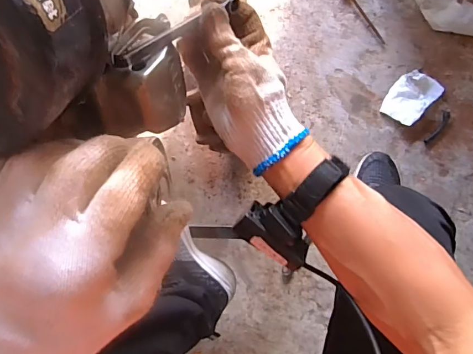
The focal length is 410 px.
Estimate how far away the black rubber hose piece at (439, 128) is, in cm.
106.3
